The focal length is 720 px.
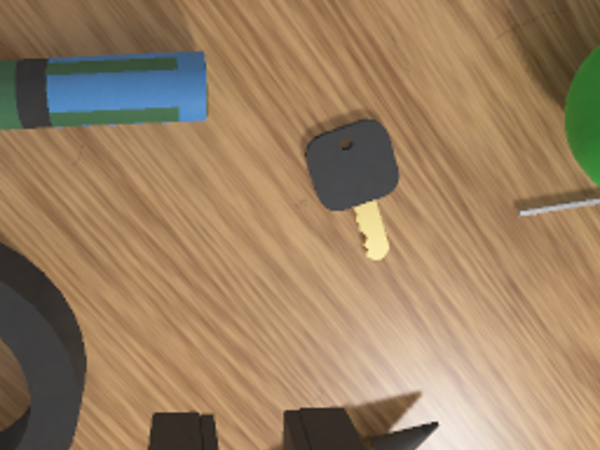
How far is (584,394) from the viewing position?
297mm

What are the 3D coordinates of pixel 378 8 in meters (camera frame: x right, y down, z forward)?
(0.022, -0.066, 0.228)

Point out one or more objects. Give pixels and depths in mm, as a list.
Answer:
- key [355, 176]: 244 mm
- battery [87, 90]: 200 mm

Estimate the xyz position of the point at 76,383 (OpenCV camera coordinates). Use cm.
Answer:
(-7.6, 5.3, 23.2)

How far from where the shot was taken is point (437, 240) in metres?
0.26

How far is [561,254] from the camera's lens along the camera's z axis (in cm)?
27.2

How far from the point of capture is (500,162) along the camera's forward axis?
0.26 metres

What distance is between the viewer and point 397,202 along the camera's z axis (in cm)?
25.4

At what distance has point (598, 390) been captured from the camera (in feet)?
0.97

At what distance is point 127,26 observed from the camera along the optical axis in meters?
0.22

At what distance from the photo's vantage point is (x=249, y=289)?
0.842ft
